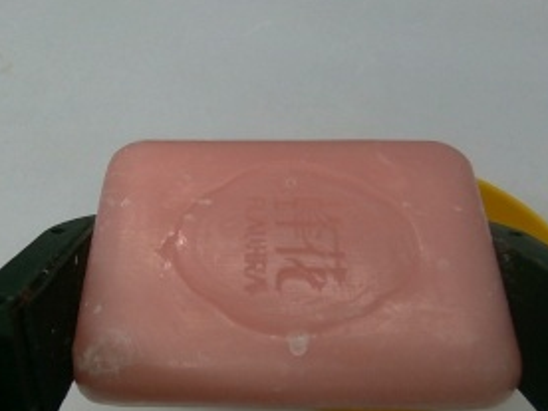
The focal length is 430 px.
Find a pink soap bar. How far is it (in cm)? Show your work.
Pixel: (292, 288)
Endpoints: (88, 274), (499, 274)
Span in pixels = 499 - 88 = 411 px
True span ≈ 7.2 cm
Distance from the camera = focal length * true span / span in pixels = 430 * 7.2 / 411 = 7.5 cm
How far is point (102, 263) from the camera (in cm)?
7.6
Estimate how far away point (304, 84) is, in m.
0.22
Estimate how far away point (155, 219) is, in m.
0.08
